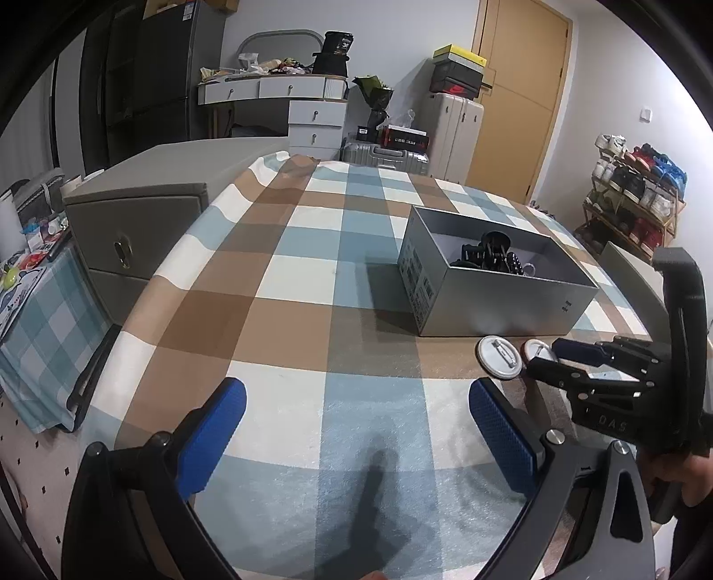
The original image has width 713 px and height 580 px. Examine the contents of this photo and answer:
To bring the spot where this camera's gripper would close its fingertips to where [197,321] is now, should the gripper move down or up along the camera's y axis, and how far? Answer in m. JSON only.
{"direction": "up", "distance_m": 0.023}

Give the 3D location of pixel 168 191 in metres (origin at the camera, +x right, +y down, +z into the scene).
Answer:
(-0.254, -0.152, 0.281)

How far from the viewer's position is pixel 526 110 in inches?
60.17

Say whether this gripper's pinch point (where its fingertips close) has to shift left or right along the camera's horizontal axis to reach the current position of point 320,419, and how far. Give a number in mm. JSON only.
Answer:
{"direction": "left", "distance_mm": 21}

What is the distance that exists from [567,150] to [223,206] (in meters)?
2.615

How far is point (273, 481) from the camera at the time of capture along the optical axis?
115 mm

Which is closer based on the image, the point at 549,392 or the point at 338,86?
the point at 549,392

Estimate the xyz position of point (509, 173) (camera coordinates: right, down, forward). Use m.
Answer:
(1.341, -1.158, 1.949)

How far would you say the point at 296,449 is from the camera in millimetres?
131

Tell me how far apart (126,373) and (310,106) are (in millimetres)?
1676

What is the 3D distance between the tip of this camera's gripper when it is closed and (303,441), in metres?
0.049

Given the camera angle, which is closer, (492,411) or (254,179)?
(492,411)

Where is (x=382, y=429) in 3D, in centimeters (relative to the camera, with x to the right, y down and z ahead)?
(1.4, 7.2, 14.6)

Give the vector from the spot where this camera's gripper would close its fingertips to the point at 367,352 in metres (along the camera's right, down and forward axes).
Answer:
(0.007, -0.002, 0.057)

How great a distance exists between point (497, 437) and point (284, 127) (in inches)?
85.38

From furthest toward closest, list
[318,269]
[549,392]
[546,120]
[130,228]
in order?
[546,120], [130,228], [318,269], [549,392]

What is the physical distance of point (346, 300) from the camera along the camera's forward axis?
0.735 feet

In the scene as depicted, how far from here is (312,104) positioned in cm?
127.9

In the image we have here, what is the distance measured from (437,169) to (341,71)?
0.873 m

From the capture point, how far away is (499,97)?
4.897 ft

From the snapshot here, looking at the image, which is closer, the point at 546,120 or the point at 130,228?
the point at 130,228

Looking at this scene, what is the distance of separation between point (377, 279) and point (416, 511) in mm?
191

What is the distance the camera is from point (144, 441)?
0.109 m

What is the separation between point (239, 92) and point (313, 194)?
4.929ft

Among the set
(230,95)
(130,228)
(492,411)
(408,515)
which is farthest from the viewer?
(230,95)

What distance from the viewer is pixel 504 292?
17.9cm

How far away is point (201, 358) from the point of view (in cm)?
16.1
